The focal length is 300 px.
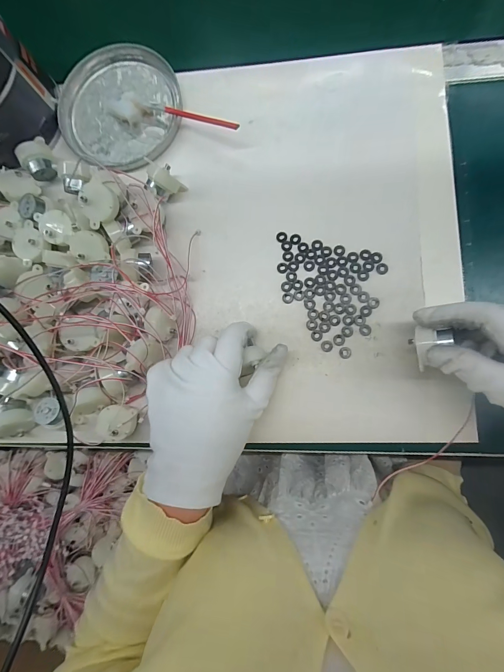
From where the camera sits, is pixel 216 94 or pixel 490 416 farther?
pixel 216 94

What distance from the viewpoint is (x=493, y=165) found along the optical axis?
0.280 metres

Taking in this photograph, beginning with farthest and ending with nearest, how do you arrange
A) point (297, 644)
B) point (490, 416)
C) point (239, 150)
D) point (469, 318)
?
point (239, 150)
point (490, 416)
point (469, 318)
point (297, 644)

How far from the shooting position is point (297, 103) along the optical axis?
304 millimetres

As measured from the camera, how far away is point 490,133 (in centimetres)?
28.2

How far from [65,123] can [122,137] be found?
64mm

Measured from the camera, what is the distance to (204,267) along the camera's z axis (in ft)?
0.992

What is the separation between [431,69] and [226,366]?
342 mm

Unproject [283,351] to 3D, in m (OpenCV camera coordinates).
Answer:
(0.028, 0.013, 0.263)

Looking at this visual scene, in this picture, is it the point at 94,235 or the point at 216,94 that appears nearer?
the point at 94,235

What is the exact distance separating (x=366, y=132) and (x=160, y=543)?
401mm

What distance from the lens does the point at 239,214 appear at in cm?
30.7

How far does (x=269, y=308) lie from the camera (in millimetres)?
292

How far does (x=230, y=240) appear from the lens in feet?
1.002

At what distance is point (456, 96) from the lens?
28.9cm

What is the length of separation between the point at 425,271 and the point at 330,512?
0.744 ft

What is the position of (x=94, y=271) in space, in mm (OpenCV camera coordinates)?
(-146, -60, 281)

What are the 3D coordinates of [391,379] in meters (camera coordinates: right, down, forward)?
(0.127, 0.040, 0.275)

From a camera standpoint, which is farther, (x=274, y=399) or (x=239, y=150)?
(x=239, y=150)

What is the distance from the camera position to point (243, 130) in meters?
0.310

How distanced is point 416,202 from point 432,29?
780 mm

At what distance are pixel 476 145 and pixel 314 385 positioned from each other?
0.883 feet

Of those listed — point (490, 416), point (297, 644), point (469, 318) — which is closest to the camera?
point (297, 644)
